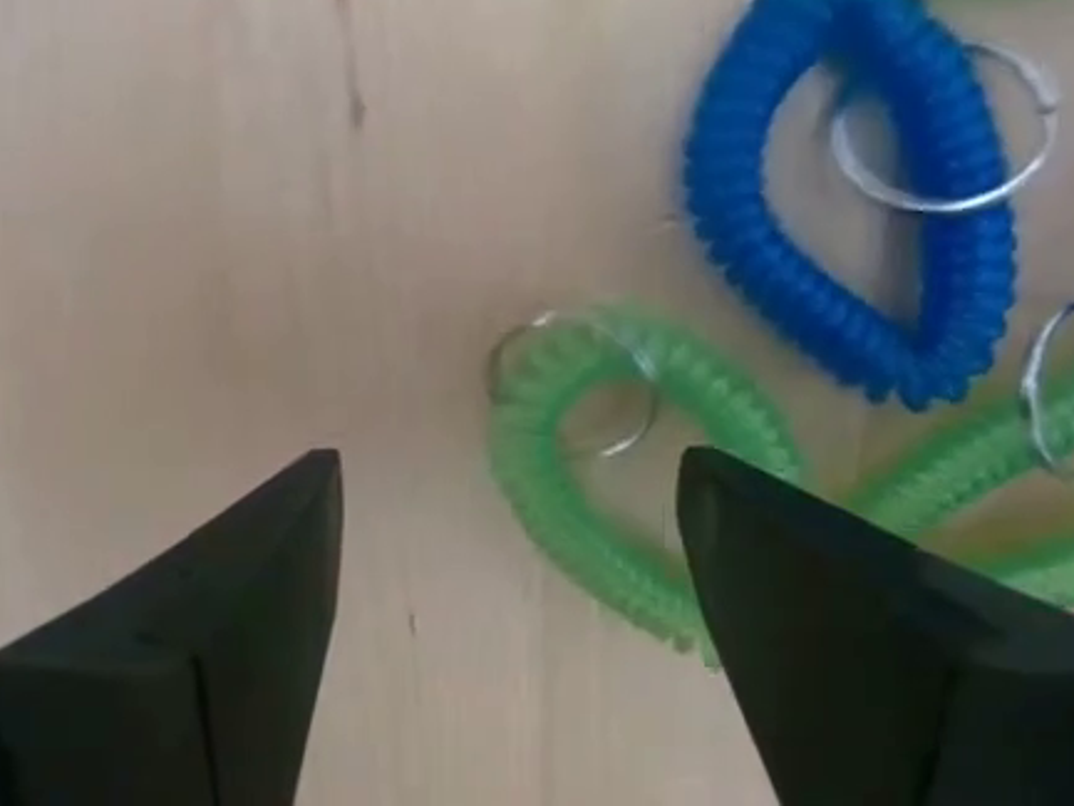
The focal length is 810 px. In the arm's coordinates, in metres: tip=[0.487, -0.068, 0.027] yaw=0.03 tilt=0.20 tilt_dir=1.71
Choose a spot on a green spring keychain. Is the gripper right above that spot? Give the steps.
Green spring keychain: pixel (638, 482)
Where the gripper would land: (490, 461)
Gap right in the picture ≈ 0.023 m
Gap up in the picture ≈ -0.003 m
Picture right, in the arm's axes = (cos(yaw), sin(yaw)) = (cos(0.03), sin(0.03)) = (1.000, 0.030)
Picture up, in the arm's axes = (-sin(yaw), cos(yaw)) = (-0.030, 1.000)
Move = gap right * picture right + gap up * picture up = 0.023 * (1.000, 0.030) + (-0.003) * (-0.030, 1.000) = (0.023, -0.002) m
Target = tip + move = (0.487, -0.068) + (0.023, -0.002) = (0.510, -0.070) m
Length of the move = sqrt(0.023^2 + (-0.002)^2) = 0.023 m
Lined up (within 0.02 m)? 0.023 >= 0.02, so no
